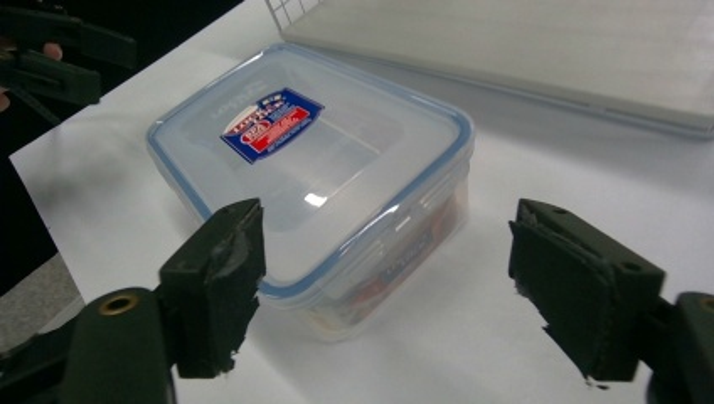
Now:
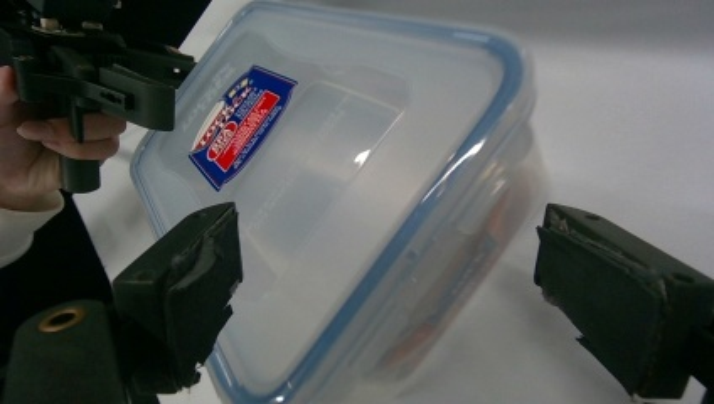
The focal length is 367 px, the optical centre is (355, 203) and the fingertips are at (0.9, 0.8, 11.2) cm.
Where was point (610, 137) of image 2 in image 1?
[506, 192]
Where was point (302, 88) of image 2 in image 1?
[327, 113]
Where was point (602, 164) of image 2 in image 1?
[499, 206]
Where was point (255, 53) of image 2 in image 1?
[285, 79]
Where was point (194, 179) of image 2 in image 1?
[225, 153]
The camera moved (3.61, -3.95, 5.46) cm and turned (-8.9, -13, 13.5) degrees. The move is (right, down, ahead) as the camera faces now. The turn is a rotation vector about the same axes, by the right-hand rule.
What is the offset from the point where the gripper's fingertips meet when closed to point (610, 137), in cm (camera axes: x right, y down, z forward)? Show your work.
Match in image 1: (506, 192)
Lens distortion: small
Corrected for the turn = (506, 192) rotated by (8.9, 13, -13.5) degrees = (605, 77)
Shift in y = 77 - 137 = -60 px
Pixels from centre = 77 - 203 = -126 px
Depth = (focal length · move down - pixels from centre · move ahead) / shift = (367 · (-3.95) - (-126) · 5.46) / (-60) = (-1449.65 - (-687.96)) / (-60) = -761.69 / (-60) = 12.7 cm
Right of the camera = (x - centre x) · depth / focal length = (610 - 355) · 12.7 / 367 = 8.8 cm
Down from the camera = (y - centre y) · depth / focal length = (137 - 203) · 12.7 / 367 = -2.3 cm
Offset = (right, down, depth) - fingertips = (8.8, -2.3, 12.7) - (0.9, 0.8, 11.2) = (7.9, -3.1, 1.5) cm
If I closed now, would that point be between the fingertips? no
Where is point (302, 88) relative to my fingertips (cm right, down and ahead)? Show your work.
Match in image 1: (327, 113)
Lens distortion: small
Corrected for the turn = (327, 113) rotated by (8.9, 13, -13.5) degrees = (382, 49)
Shift in x = 382 - 302 = 80 px
Pixels from centre = 382 - 355 = 27 px
Depth = (focal length · move right - pixels from centre · move ahead) / shift = (367 · 3.61 - 27 · 5.46) / 80 = (1324.87 - 147.42) / 80 = 1177.45 / 80 = 14.7 cm
Right of the camera = (x - centre x) · depth / focal length = (302 - 355) · 14.7 / 367 = -2.1 cm
Down from the camera = (y - centre y) · depth / focal length = (88 - 203) · 14.7 / 367 = -4.6 cm
Offset = (right, down, depth) - fingertips = (-2.1, -4.6, 14.7) - (0.9, 0.8, 11.2) = (-3.0, -5.4, 3.5) cm
If I closed now, would that point be between the fingertips? no
